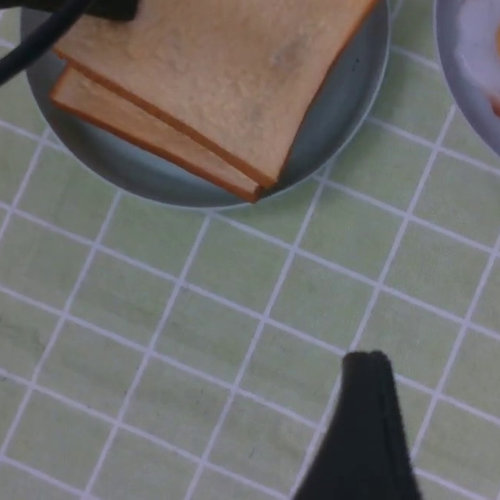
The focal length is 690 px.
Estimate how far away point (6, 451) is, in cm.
35.8
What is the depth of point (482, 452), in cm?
35.2
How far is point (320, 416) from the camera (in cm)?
35.5
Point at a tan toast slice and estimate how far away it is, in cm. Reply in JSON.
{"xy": [77, 96], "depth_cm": 34.3}
